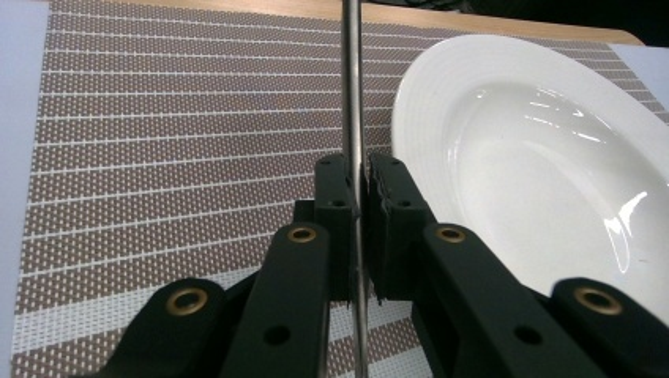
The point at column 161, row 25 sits 17.9 cm from the camera.
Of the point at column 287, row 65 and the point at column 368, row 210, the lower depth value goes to the point at column 368, row 210.
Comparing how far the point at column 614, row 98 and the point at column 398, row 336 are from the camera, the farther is the point at column 614, row 98.
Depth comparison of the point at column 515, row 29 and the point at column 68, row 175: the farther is the point at column 515, row 29.
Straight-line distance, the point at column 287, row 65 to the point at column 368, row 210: 12.5 cm.
